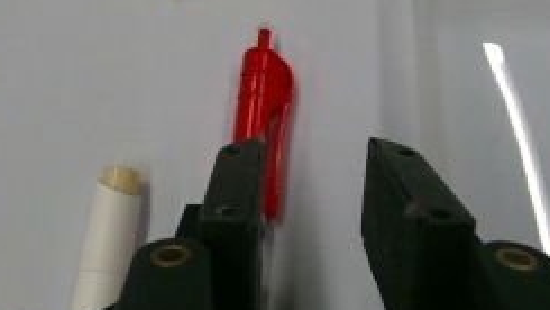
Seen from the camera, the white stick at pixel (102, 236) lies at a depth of 12 centimetres.
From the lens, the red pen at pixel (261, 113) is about 14 centimetres away.
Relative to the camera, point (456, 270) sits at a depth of 7 centimetres.
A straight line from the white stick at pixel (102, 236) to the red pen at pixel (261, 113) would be 5 centimetres long.
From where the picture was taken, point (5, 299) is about 13 centimetres away.
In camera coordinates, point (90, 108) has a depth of 15 centimetres.
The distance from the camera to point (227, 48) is 16 centimetres.
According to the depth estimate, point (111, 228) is 12 centimetres from the camera.
